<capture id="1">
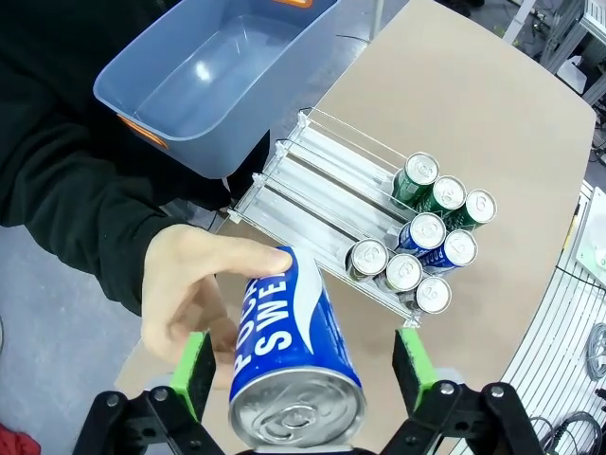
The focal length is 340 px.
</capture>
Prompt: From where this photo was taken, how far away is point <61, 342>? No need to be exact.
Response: Estimated at 1425 millimeters.

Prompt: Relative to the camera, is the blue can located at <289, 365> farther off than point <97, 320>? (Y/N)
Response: N

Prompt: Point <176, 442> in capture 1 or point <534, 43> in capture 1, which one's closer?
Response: That's point <176, 442> in capture 1.

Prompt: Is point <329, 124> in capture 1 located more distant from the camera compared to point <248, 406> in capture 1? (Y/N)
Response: Y

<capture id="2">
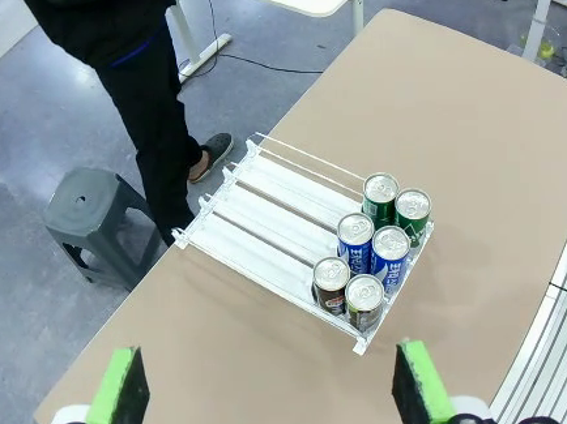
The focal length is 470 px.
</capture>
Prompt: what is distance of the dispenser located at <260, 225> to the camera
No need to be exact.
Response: Close to 821 millimeters.

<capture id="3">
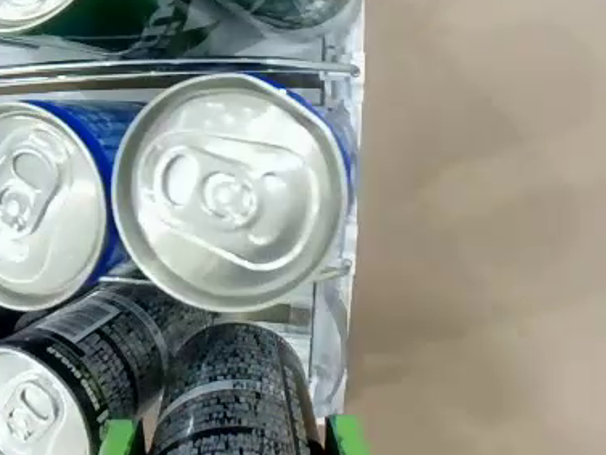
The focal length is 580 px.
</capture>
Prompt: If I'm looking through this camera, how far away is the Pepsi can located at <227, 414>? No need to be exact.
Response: It's about 131 millimeters away.

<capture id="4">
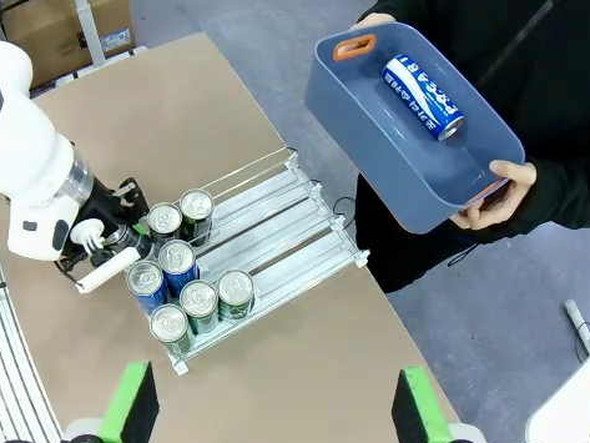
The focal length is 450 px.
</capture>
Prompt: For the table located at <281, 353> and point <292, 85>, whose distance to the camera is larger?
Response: I think point <292, 85>.

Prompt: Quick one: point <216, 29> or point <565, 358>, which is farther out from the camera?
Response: Point <216, 29>, I'd say.

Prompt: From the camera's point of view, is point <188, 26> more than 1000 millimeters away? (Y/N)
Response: Y

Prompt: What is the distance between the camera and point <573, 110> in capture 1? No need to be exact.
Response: The camera is 643 millimeters from point <573, 110> in capture 1.

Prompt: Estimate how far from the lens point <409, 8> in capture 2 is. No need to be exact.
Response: The depth is 2417 millimeters.

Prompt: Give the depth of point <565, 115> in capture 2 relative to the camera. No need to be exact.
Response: It's roughly 862 millimeters from the lens.

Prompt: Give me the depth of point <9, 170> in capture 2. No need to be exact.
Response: About 2220 millimeters from the camera.

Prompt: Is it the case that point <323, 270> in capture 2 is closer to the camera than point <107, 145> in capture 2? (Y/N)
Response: Y

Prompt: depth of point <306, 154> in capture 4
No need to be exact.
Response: Approximately 1956 millimeters.

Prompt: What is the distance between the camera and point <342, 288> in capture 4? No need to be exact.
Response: Around 768 millimeters.

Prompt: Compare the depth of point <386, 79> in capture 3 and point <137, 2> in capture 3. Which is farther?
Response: Point <386, 79> in capture 3, by depth.

